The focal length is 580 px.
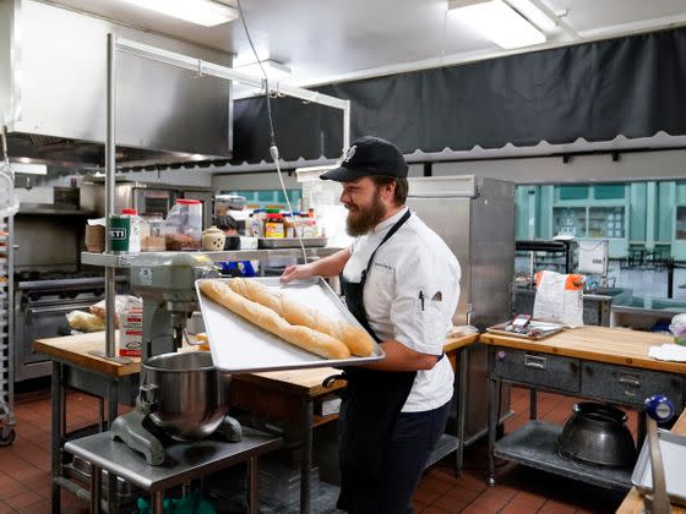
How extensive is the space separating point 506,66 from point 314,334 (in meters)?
3.31

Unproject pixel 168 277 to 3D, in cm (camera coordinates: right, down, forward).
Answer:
(-63, 7, 210)

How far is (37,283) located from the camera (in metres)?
5.01

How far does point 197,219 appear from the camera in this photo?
2.74 meters

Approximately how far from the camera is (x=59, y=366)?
113 inches

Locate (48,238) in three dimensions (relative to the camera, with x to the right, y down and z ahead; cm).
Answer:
(-303, -19, 592)

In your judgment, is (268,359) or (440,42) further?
(440,42)

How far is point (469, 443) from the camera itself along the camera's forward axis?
4.01m

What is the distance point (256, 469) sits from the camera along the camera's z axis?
2.11 m

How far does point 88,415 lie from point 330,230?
2.59 m

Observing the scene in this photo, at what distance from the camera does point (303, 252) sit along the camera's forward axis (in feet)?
9.68

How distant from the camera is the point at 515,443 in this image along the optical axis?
365 centimetres

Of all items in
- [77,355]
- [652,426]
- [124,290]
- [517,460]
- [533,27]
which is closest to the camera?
[652,426]

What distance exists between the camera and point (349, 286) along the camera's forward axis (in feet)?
6.73

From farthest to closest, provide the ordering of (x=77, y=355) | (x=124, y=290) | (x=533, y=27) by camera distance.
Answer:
(x=124, y=290) → (x=533, y=27) → (x=77, y=355)

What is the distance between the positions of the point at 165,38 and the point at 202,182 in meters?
3.68

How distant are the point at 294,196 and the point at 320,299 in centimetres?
578

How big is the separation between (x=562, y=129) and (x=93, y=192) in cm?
444

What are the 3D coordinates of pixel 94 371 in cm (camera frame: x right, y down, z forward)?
(-114, 53, 265)

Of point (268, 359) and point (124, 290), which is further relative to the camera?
point (124, 290)

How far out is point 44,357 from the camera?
5.14 m

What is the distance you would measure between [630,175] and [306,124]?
2995 millimetres

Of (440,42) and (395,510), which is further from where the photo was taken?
(440,42)
